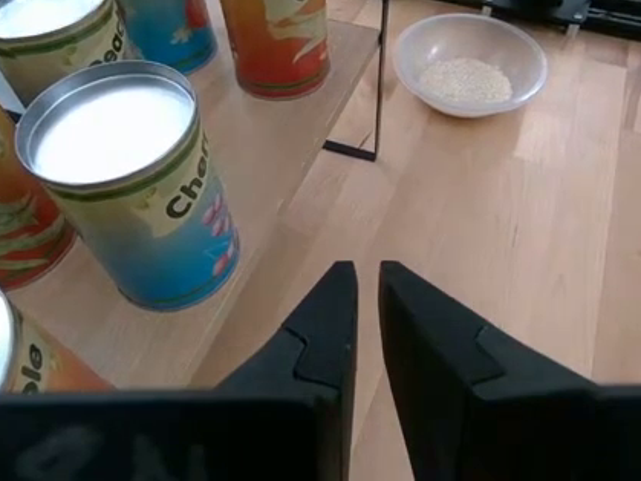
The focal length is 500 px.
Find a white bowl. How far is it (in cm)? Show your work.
Position in the image: (453, 35)
Edge pixels: (395, 65), (546, 65)
Apparent span = 546 - 395 = 151 px
Physical span ≈ 15.5 cm
Depth = focal length × physical span / apparent span = 500 × 15.5 / 151 = 51.3 cm
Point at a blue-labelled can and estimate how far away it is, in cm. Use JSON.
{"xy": [113, 146], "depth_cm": 18.0}
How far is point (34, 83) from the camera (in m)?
0.239
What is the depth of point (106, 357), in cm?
22.5
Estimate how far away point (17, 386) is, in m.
0.132
